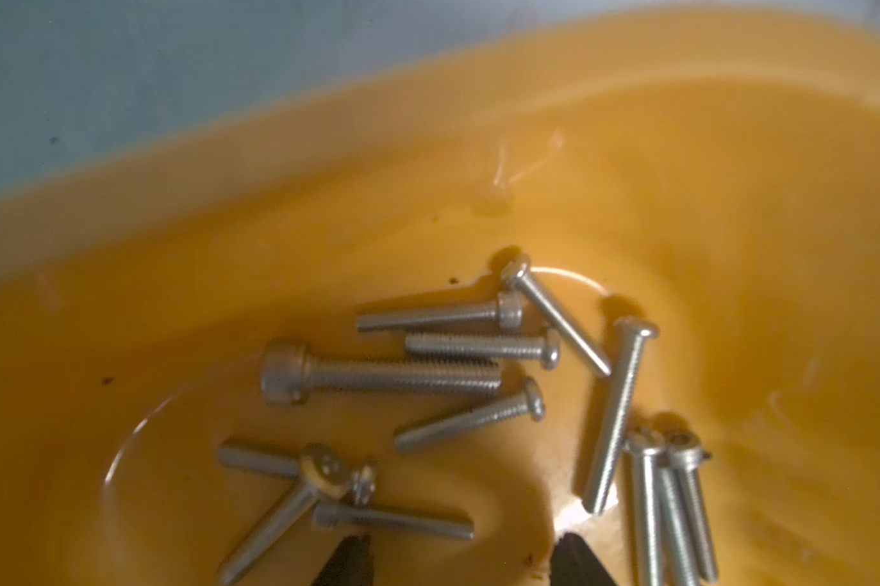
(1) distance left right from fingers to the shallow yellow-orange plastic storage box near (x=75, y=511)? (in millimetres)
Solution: Looks like 78 millimetres to the left.
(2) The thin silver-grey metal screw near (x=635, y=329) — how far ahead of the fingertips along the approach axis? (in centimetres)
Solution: That'd be 1.7 centimetres.
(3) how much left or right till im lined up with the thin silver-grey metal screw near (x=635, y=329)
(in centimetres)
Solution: Best guess: 3.7 centimetres to the right.
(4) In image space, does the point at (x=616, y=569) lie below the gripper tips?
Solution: Yes.
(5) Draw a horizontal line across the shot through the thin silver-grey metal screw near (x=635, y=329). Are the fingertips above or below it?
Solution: The fingertips appear below the thin silver-grey metal screw near (x=635, y=329) in the shot.
